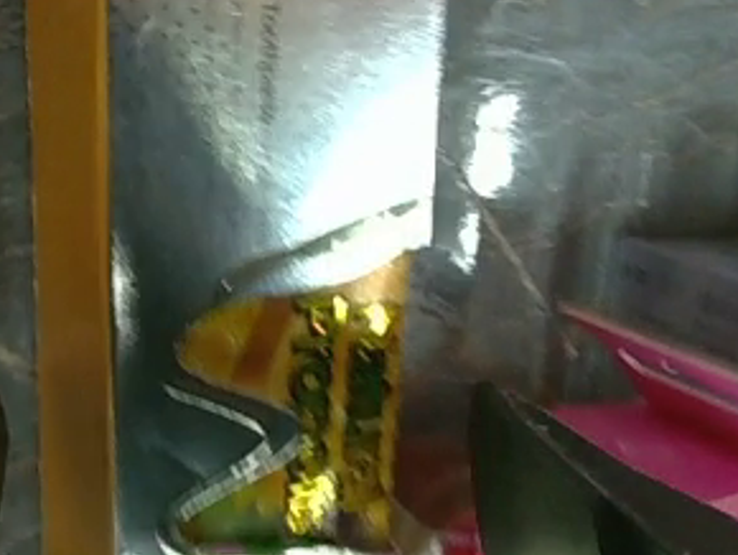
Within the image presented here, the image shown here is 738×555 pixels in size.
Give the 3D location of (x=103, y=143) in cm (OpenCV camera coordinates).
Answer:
(-3.2, -1.6, 11.7)

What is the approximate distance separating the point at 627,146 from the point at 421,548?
3.72 inches

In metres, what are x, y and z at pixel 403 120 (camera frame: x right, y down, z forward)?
(0.004, -0.021, 0.135)

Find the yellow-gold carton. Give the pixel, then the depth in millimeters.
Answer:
(258, 314), 131 millimeters

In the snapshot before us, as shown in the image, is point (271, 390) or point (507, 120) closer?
point (271, 390)

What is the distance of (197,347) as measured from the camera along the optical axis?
0.421ft

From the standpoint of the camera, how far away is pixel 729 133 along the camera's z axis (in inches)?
8.62

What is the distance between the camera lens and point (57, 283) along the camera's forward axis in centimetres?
14.1

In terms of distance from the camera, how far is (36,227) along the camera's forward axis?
0.486 feet

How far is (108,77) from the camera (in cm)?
11.5

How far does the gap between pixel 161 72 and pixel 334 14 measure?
0.94 inches

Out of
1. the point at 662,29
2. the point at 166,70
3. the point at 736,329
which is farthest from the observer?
the point at 662,29

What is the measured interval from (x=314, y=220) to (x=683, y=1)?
0.362 ft

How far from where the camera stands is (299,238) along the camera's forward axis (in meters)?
0.131

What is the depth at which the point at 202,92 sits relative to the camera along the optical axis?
121 mm

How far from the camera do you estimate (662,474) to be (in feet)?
0.464

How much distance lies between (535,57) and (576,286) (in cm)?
4.8

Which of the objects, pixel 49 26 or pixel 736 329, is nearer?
pixel 49 26
